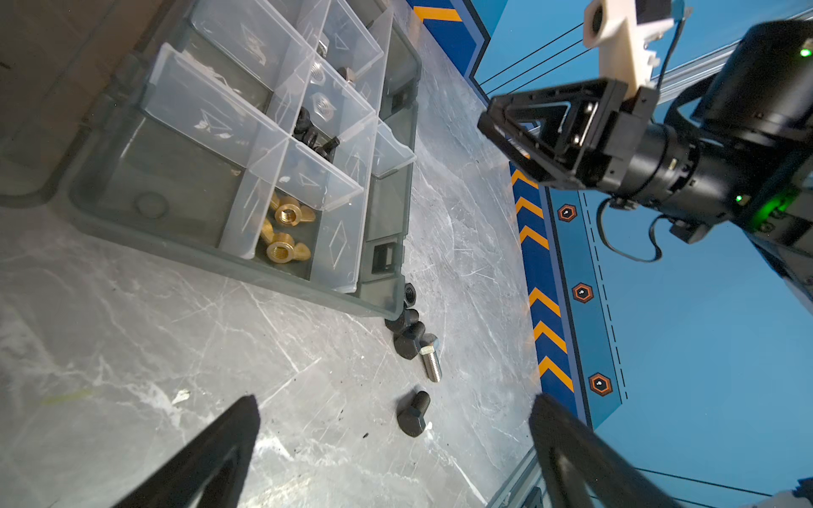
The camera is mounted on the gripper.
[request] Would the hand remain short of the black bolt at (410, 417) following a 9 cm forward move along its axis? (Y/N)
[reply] Y
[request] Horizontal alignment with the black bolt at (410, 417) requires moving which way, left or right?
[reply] right
